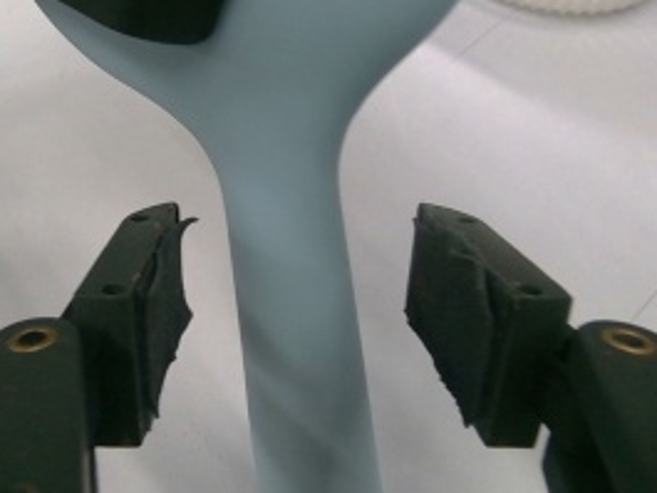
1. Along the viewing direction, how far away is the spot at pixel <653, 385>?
6.6 centimetres
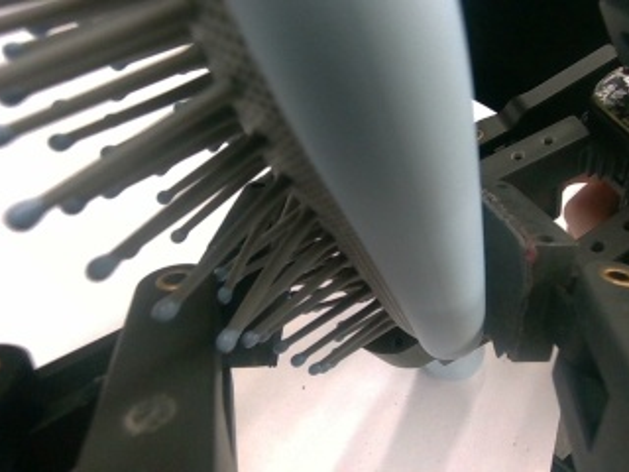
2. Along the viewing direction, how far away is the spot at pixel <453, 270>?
6.7 centimetres
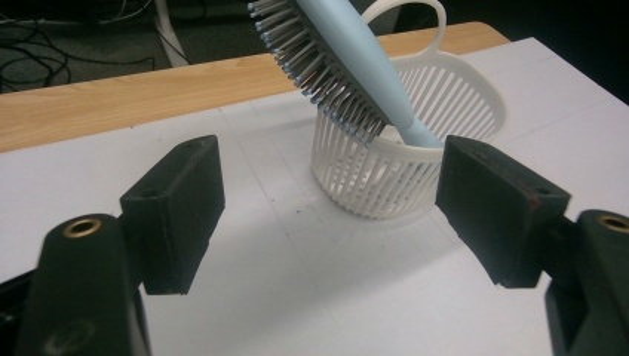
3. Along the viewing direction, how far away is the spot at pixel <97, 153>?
26.3 centimetres
